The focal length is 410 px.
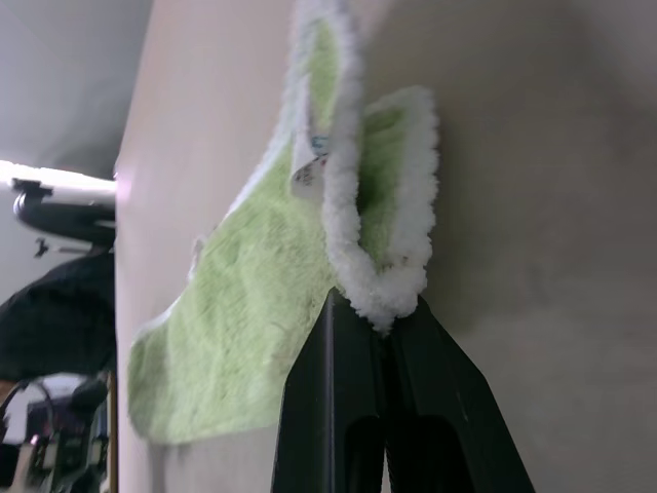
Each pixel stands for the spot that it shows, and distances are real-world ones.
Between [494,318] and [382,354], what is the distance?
0.051m

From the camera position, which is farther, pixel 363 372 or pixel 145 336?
pixel 145 336

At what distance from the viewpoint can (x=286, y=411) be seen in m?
0.062

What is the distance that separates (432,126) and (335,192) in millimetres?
35

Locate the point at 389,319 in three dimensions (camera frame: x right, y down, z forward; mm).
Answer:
(12, 13, 72)

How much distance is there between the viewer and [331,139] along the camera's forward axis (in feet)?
0.296

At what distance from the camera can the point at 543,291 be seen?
3.93 inches

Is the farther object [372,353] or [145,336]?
[145,336]

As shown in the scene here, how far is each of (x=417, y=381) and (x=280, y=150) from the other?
0.392 ft

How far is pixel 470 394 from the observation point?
63 mm

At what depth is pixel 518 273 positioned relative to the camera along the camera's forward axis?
0.342 feet

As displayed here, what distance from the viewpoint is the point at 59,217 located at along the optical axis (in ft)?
3.139

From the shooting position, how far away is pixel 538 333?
0.328ft

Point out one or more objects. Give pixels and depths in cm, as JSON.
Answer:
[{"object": "white edging", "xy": [382, 292], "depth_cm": 7.2}]

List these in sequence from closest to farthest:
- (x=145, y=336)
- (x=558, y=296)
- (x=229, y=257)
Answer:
(x=558, y=296) → (x=229, y=257) → (x=145, y=336)

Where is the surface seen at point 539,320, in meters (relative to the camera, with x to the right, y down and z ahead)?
(0.054, 0.018, 0.100)

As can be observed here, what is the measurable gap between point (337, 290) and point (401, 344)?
0.66 inches

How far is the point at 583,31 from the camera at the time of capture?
3.74 inches
